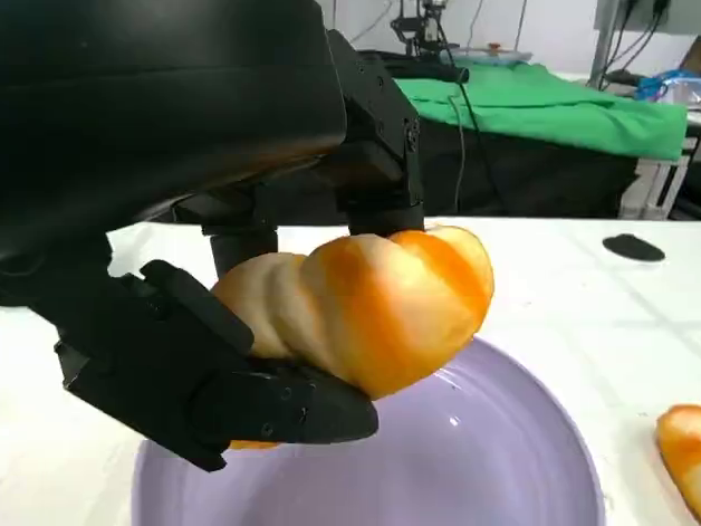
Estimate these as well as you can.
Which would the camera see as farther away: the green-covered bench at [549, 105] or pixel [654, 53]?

Farther: pixel [654, 53]

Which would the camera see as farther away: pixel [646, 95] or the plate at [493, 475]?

Farther: pixel [646, 95]

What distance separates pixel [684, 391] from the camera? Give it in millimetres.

The depth is 272 millimetres.

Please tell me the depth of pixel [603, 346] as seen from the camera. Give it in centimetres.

Estimated at 31.0 centimetres.

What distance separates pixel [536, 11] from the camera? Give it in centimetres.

153.2 centimetres from the camera.

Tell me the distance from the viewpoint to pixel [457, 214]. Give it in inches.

It's 27.8 inches away.

